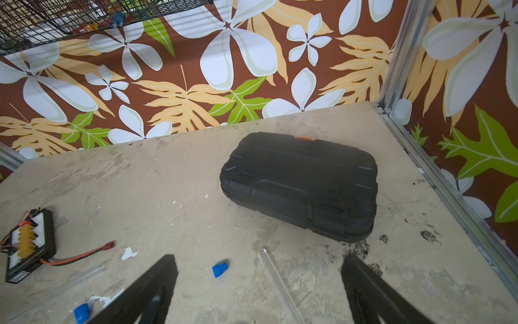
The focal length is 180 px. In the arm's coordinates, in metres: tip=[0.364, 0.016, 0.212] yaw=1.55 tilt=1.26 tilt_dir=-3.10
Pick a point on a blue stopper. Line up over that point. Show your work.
Blue stopper: at (81, 312)
Going straight down, the gripper lands at: (287, 320)
Gap right in the picture ≈ -0.305 m
Gap up in the picture ≈ 0.010 m
Picture right, in the arm's axes = (cos(yaw), sin(yaw)) = (cos(1.55), sin(1.55)) = (0.021, 1.000)
Picture up, in the arm's axes = (-sin(yaw), cos(yaw)) = (-1.000, 0.021)
Move = gap right × picture right + gap up × picture up = -0.305 × (0.021, 1.000) + 0.010 × (-1.000, 0.021) = (-0.016, -0.305) m
Target = tip + move = (0.364, 0.016) + (-0.016, -0.305) = (0.348, -0.289) m
Distance to move = √((-0.016)² + (-0.305)²) = 0.305 m
Lined up before the move (within 0.02 m)? 0.305 ≥ 0.02, so no
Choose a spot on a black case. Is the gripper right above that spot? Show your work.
Black case: at (308, 182)
Going straight down, the gripper lands at: (287, 320)
Gap right in the picture ≈ 0.052 m
Gap up in the picture ≈ 0.143 m
Picture right, in the arm's axes = (cos(yaw), sin(yaw)) = (cos(1.55), sin(1.55)) = (0.021, 1.000)
Picture up, in the arm's axes = (-sin(yaw), cos(yaw)) = (-1.000, 0.021)
Move = gap right × picture right + gap up × picture up = 0.052 × (0.021, 1.000) + 0.143 × (-1.000, 0.021) = (-0.142, 0.055) m
Target = tip + move = (0.364, 0.016) + (-0.142, 0.055) = (0.222, 0.071) m
Distance to move = √((-0.142)² + 0.055²) = 0.152 m
Lined up (within 0.02 m)? 0.152 ≥ 0.02, so no
